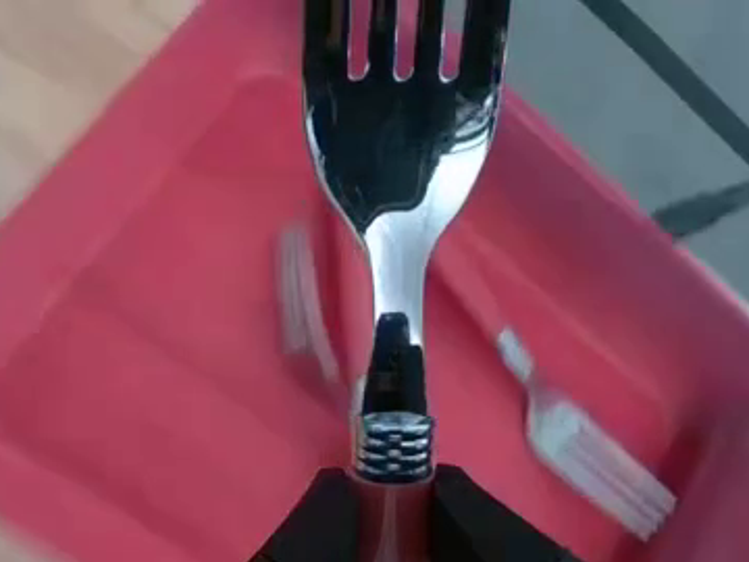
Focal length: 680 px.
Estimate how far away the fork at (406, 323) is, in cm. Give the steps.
True size ≈ 6.5 cm
Opposite edges: (406, 78), (406, 481)
Apparent size = 481 - 78 = 403 px
Distance = focal length × true size / apparent size = 680 × 6.5 / 403 = 11.0 cm
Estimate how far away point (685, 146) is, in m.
1.420
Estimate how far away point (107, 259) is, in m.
0.233
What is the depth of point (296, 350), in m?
0.250
